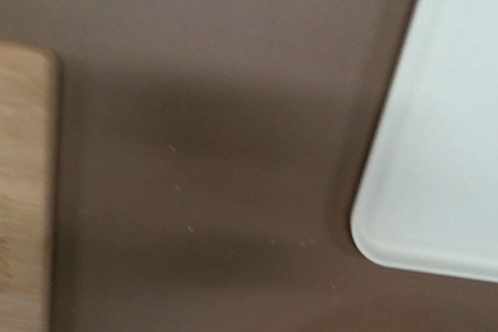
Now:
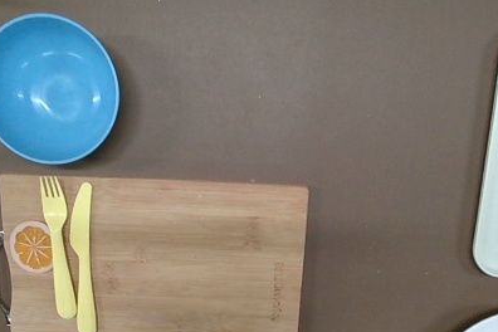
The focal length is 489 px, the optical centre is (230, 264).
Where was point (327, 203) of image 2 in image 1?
[98, 92]
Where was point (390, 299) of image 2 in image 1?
[207, 276]
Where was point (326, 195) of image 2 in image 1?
[95, 77]
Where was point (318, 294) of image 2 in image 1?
[84, 255]
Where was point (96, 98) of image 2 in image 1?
out of view
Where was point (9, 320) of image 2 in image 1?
out of view
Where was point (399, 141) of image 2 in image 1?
out of view
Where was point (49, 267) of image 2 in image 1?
out of view
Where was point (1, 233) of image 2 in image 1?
out of view
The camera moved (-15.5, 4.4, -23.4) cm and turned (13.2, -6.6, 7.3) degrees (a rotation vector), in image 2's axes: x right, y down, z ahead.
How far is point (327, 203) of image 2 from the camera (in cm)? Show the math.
Match in image 1: (98, 92)
Lens distortion: small
With the camera's turn undone = (98, 92) rotated by (-13.2, 6.6, -7.3) degrees = (149, 227)
Shift in x = 149 − 327 = -178 px
Pixels from centre = 149 − 230 = -81 px
Depth = (focal length × move right − pixels from centre × move ahead) ÷ shift = (489 × (-15.5) − (-81) × (-23.4)) ÷ (-178) = (-7579.5 − 1895.4) ÷ (-178) = -9474.9 ÷ (-178) = 53.2 cm
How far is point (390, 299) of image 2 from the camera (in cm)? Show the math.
Match in image 1: (207, 276)
Lens distortion: small
With the camera's turn undone = (207, 276) rotated by (-13.2, 6.6, -7.3) degrees = (273, 391)
Shift in x = 273 − 390 = -117 px
Pixels from centre = 273 − 230 = 43 px
Depth = (focal length × move right − pixels from centre × move ahead) ÷ shift = (489 × (-15.5) − 43 × (-23.4)) ÷ (-117) = (-7579.5 − (-1006.2)) ÷ (-117) = -6573.3 ÷ (-117) = 56.2 cm
